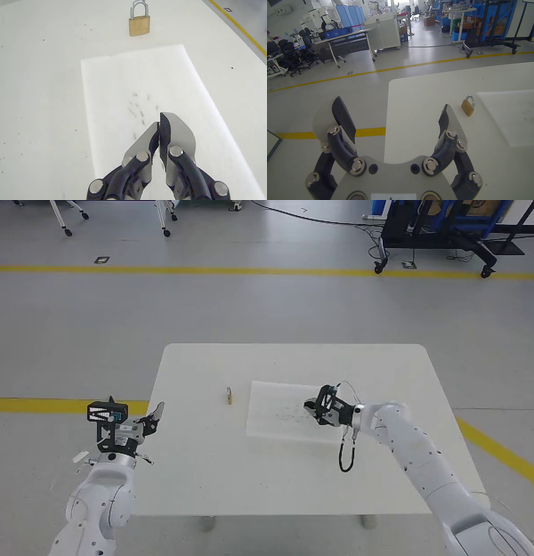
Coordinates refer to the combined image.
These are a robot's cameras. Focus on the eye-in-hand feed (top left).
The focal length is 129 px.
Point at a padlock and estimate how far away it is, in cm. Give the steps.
Position in the image: (139, 22)
Endpoints: (129, 17), (150, 17)
Span in pixels = 150 - 129 = 21 px
Real span ~ 4.1 cm
Distance = focal length * real span / span in pixels = 129 * 4.1 / 21 = 25.2 cm
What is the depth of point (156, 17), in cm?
31.0
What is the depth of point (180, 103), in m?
0.204
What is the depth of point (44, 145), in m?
0.164
